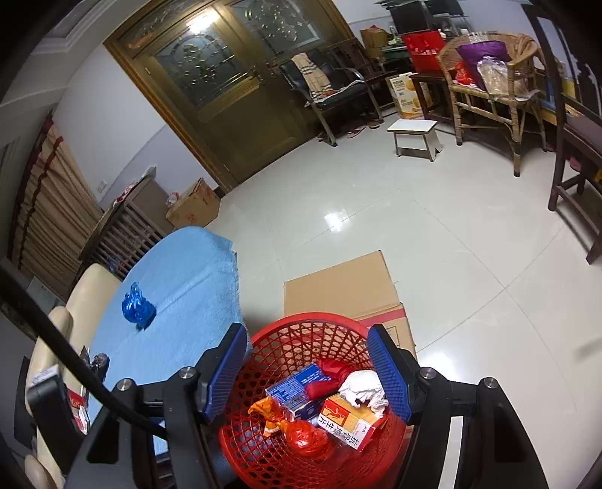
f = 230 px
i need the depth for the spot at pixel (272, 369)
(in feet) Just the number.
1.1
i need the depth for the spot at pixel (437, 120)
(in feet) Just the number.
4.3
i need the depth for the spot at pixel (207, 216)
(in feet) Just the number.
7.2
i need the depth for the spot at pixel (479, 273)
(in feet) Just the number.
2.3
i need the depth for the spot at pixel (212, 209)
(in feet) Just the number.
7.3
